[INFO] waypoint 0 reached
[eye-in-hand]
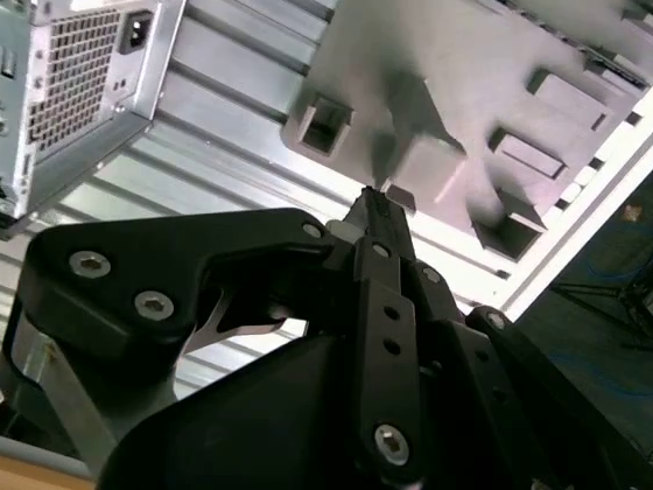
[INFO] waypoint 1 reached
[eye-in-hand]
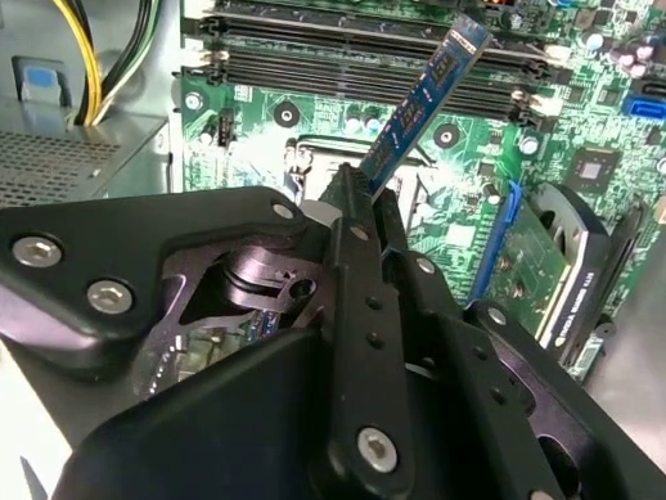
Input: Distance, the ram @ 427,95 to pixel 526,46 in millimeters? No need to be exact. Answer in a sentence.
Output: The 3D distance between the ram @ 427,95 and pixel 526,46 comes to 77mm.
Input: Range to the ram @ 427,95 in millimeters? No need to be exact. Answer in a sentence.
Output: From where the picture was taken, the ram @ 427,95 is about 151mm away.
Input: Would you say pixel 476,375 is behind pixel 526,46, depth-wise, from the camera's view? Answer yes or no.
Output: No
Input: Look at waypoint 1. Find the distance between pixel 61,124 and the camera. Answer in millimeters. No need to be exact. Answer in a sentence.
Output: From the lens, pixel 61,124 is about 229mm away.
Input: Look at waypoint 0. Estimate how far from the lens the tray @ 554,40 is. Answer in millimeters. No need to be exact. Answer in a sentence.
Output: The camera is separated from the tray @ 554,40 by 301mm.
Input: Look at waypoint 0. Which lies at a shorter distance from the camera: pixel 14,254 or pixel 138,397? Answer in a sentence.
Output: Between pixel 14,254 and pixel 138,397, the one more in the foreground is pixel 138,397.
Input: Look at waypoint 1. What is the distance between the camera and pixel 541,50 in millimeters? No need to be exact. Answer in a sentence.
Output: Pixel 541,50 is at a depth of 197mm.
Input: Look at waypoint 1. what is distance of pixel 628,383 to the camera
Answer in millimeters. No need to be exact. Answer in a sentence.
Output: Pixel 628,383 appears at a camera distance of 279mm.
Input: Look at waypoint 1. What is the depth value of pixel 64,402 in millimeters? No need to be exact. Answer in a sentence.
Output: The picture puts pixel 64,402 at a depth of 67mm.
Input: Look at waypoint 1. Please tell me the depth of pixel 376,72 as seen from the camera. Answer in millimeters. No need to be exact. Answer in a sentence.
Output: The camera's distance to pixel 376,72 comes out to 219mm.
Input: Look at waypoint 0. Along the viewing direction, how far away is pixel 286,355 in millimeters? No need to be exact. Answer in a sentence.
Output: The camera is separated from pixel 286,355 by 83mm.
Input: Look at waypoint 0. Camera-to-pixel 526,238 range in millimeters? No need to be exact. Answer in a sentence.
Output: Pixel 526,238 is at a depth of 346mm.
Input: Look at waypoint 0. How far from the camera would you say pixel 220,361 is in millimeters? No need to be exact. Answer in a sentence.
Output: Looking through the camera, pixel 220,361 is about 488mm away.
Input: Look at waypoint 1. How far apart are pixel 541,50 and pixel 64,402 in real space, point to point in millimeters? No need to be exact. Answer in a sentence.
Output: As the crow flies, pixel 541,50 to pixel 64,402 is 200mm.
